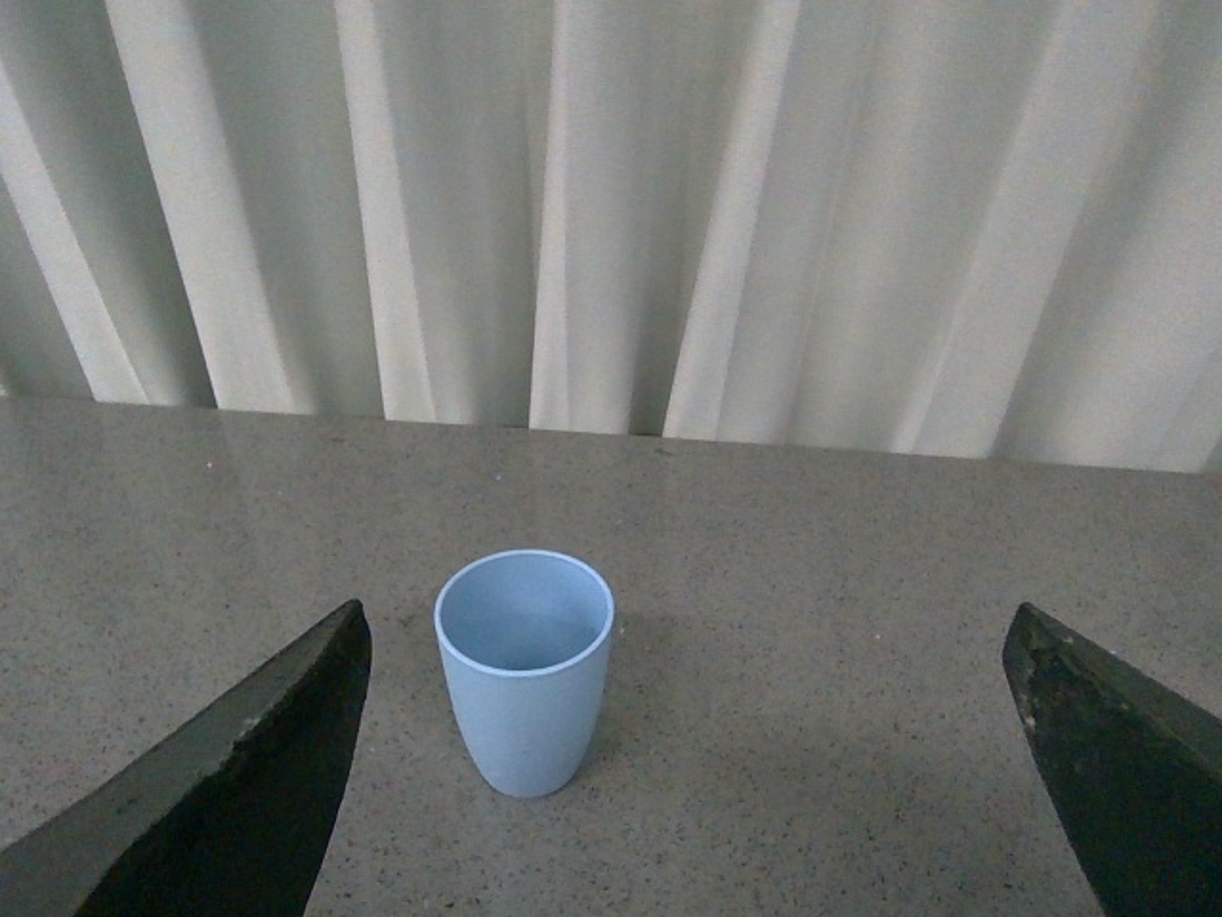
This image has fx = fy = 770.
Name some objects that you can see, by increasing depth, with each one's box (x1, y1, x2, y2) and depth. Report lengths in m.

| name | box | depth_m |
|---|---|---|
| light blue cup | [435, 550, 615, 797] | 0.391 |
| white curtain | [0, 0, 1222, 470] | 0.570 |

